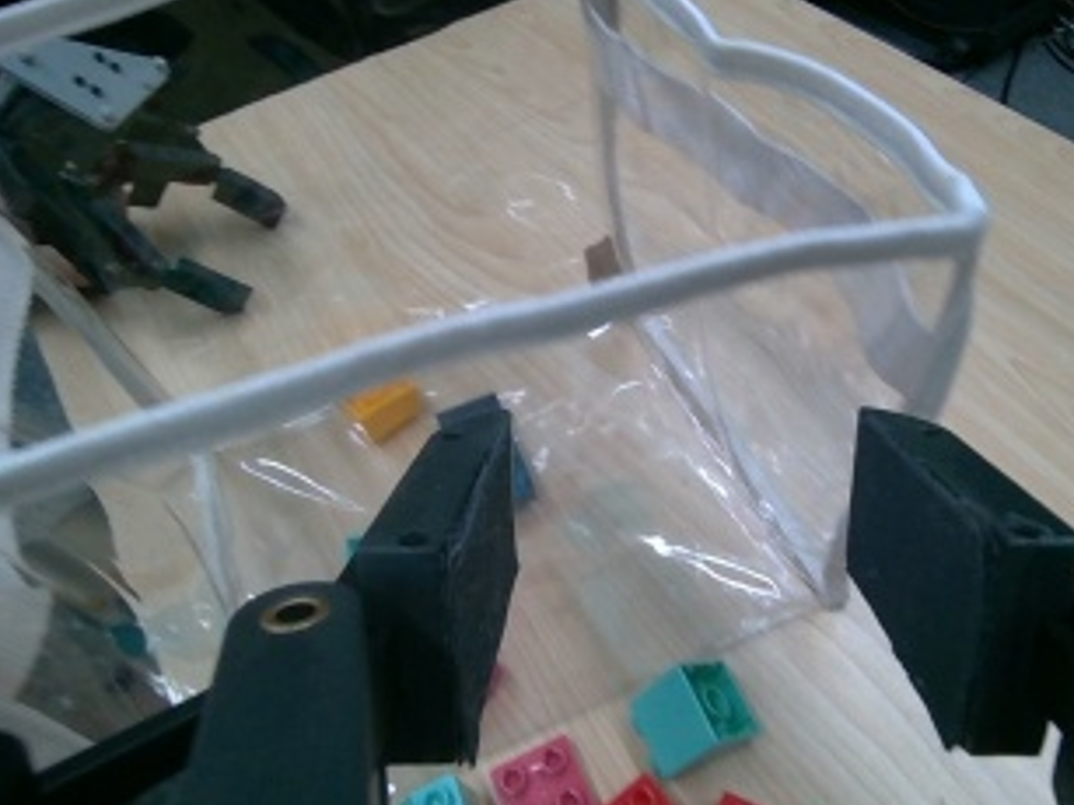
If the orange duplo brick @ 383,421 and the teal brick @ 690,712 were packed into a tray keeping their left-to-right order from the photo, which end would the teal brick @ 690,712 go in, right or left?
right
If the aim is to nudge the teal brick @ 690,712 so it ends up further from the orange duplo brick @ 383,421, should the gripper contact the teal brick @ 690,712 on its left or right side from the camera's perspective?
left
